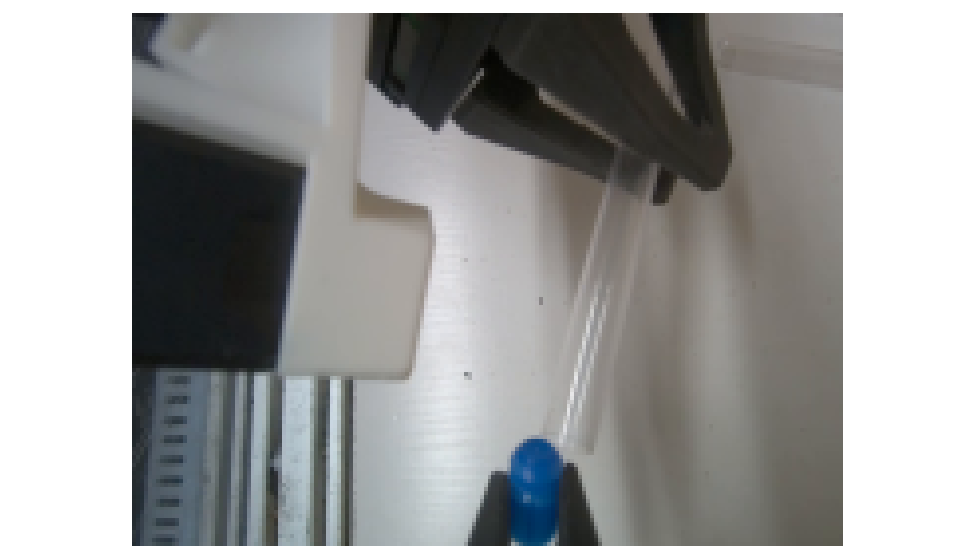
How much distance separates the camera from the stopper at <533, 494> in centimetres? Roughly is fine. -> Roughly 9 cm.
